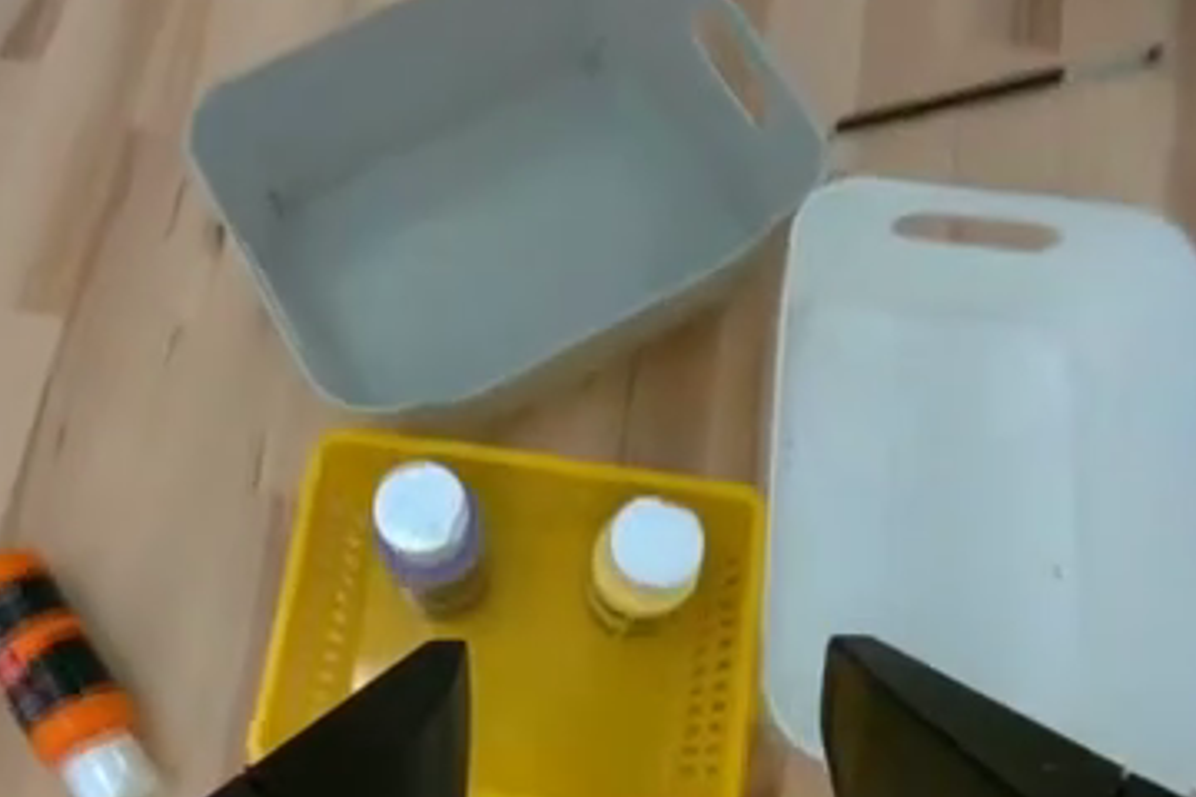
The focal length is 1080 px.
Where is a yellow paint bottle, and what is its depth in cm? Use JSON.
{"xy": [649, 546], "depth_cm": 30.8}
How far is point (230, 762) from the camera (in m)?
0.389
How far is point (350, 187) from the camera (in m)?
0.448
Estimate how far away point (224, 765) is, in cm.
38.9
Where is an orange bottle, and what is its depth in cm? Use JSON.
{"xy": [74, 712], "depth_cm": 36.1}
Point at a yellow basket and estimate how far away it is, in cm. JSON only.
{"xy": [606, 715], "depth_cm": 39.2}
